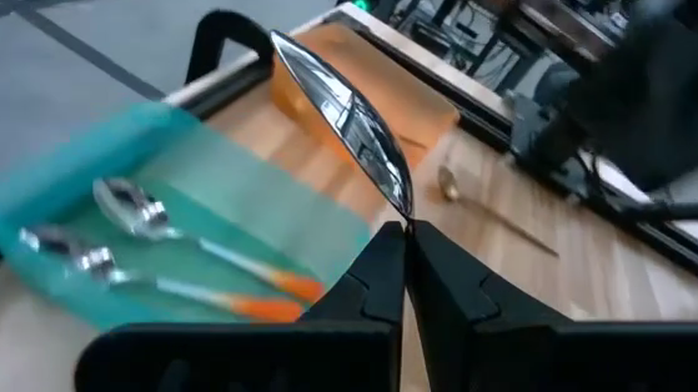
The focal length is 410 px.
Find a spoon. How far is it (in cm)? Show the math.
Position in the image: (135, 211)
Edge pixels: (92, 188), (302, 299)
Apparent size = √((302 - 92)² + (299 - 188)²) = 238 px
Actual size ≈ 15.7 cm
Distance from the camera = focal length × actual size / apparent size = 410 × 15.7 / 238 = 27.0 cm
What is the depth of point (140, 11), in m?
1.924
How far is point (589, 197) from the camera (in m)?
0.568
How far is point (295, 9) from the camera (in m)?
2.598
